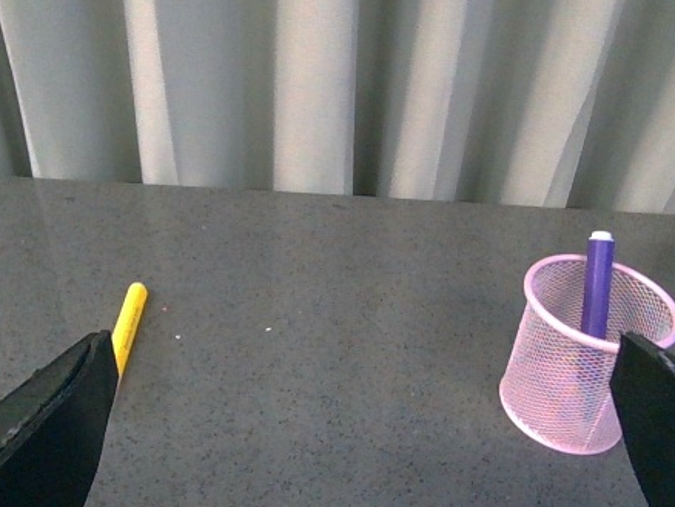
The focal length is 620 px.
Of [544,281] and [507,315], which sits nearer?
[544,281]

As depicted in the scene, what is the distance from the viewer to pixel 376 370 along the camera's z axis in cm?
45.1

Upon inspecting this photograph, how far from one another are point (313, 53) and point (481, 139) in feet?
0.700

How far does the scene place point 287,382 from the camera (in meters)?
0.433

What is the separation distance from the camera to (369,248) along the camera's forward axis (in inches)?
23.20

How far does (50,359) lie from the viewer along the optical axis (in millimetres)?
433

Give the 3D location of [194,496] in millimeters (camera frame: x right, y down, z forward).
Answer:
(-82, 140, 354)

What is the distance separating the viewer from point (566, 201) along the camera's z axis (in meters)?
0.687

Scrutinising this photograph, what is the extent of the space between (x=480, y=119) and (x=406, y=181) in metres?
0.101

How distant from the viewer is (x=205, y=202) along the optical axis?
2.100ft

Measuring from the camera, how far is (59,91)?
0.605 meters

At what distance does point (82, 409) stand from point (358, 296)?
1.448ft

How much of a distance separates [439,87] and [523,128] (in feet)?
0.350

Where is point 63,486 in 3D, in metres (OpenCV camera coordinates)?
(-0.037, 0.032, 0.082)

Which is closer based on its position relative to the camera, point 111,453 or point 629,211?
point 111,453

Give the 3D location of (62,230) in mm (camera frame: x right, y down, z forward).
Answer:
(-265, -22, 577)

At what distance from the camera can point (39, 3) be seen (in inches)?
21.59

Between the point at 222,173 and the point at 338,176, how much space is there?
12.8cm

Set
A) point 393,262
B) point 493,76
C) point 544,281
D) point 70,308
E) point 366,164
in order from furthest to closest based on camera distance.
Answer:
point 366,164, point 493,76, point 393,262, point 70,308, point 544,281

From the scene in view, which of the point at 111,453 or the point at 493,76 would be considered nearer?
the point at 111,453

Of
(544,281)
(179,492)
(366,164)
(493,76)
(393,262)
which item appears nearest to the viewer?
(179,492)

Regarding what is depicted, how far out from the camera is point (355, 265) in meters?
0.562

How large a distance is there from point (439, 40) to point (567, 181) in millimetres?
209
